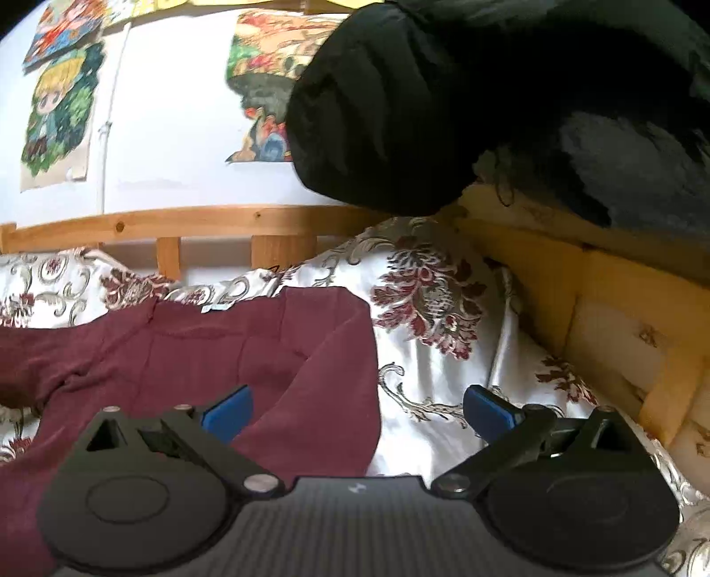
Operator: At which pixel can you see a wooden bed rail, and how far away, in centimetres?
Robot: [199, 222], 54 cm
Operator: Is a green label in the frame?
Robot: no
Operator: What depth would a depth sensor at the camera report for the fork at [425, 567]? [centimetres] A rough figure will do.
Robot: No fork in view, so I can't say.
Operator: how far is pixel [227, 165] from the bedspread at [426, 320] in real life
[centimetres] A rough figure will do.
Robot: 50 cm
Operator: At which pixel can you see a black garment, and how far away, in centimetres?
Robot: [443, 111], 28 cm
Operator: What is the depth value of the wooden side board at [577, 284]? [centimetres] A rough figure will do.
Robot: 31 cm
